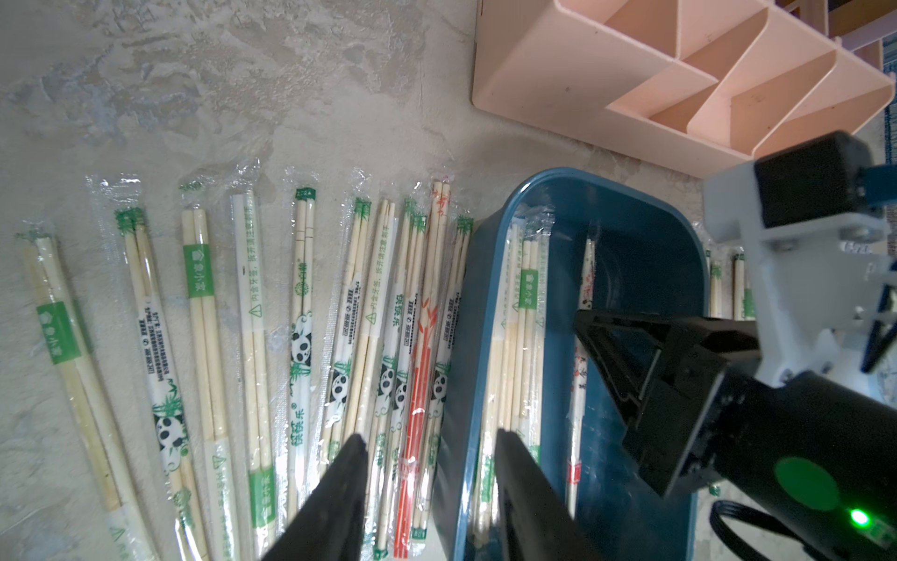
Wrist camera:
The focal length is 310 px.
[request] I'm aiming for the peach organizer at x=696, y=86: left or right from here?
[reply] The answer is right.
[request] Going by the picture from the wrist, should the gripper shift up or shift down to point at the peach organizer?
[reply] Up, as the camera sees it.
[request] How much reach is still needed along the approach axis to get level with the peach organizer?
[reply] 7.6 inches in the pointing direction.
